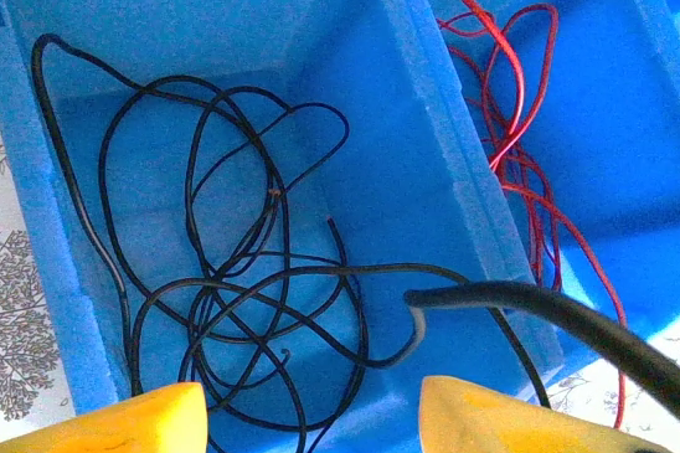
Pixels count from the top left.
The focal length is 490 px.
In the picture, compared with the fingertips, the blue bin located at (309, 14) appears higher.
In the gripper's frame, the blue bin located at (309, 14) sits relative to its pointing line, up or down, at 6.2 cm up.
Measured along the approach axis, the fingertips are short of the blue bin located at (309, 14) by 18.9 cm.
